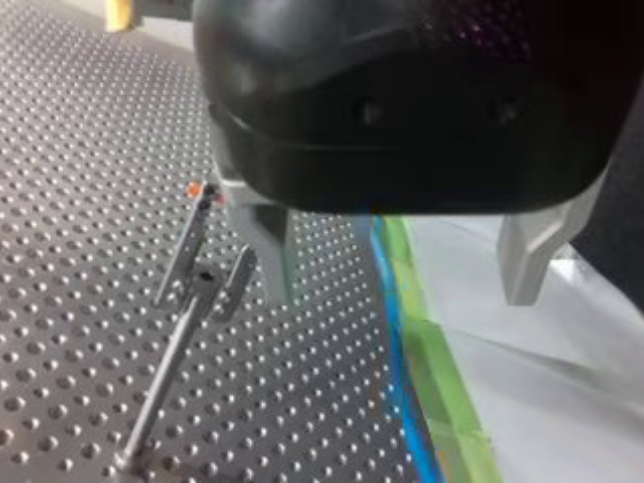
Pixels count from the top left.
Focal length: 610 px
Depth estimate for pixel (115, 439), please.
32.3cm
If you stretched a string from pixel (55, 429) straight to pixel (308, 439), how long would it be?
14.0cm
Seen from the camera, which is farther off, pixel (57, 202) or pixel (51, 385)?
Pixel (57, 202)
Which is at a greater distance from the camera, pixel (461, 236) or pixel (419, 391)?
Pixel (461, 236)
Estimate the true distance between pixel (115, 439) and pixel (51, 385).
4.5cm
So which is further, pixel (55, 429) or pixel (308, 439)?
Pixel (308, 439)
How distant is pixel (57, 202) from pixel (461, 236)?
45.8cm
